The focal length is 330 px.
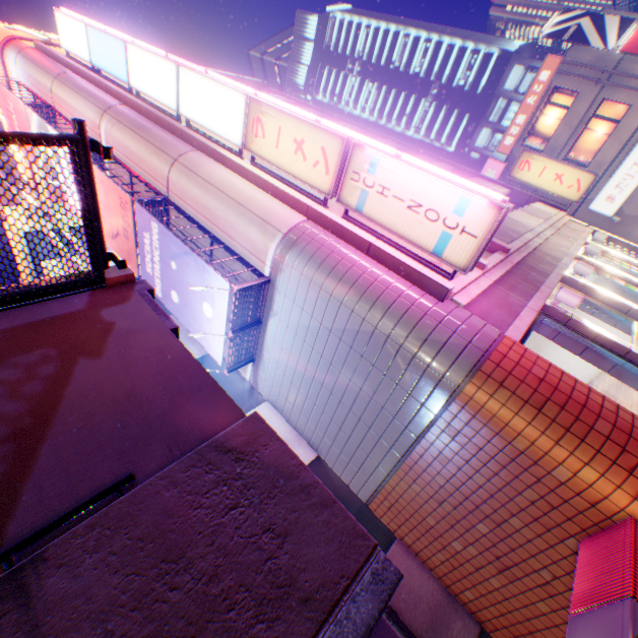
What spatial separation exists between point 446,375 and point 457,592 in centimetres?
497

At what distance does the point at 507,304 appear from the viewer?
6.63 m

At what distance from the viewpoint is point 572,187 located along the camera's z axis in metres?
14.9

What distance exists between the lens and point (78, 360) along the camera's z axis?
7.51 ft

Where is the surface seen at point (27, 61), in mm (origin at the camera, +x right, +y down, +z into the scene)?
(-12682, -11223, 14047)

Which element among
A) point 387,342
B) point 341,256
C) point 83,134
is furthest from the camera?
point 341,256

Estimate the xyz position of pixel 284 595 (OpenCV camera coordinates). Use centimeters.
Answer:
(-16, 127, 149)

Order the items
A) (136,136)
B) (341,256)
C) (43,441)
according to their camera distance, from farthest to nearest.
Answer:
(136,136) > (341,256) > (43,441)

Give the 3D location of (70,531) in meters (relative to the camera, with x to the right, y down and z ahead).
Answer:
(-1.13, 0.96, 1.47)

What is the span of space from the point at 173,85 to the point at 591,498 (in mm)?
14178

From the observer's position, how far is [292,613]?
1.45 metres

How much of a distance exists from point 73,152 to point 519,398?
5781 millimetres

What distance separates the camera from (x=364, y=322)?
238 inches

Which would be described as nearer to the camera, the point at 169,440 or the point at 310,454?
the point at 169,440

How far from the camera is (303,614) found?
4.78ft

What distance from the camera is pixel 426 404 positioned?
5.70 metres

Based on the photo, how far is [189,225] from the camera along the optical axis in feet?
29.7

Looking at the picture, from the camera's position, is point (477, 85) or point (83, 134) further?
point (477, 85)

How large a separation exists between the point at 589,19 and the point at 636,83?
225 inches

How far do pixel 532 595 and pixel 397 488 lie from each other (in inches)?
103

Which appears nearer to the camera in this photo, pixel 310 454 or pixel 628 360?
pixel 628 360

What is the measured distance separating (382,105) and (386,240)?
61794 mm

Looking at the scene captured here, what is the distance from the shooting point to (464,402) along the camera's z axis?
5.19m
